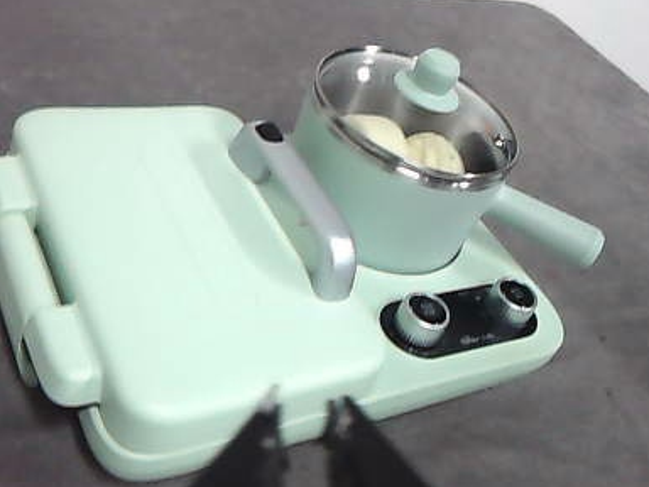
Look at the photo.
[request] Grasp planning: width of the green knob?
A. 44 mm B. 69 mm
[reply] A
[request] Quick one: depth of the green knob?
A. 517 mm B. 2029 mm C. 4018 mm D. 1025 mm
[reply] A
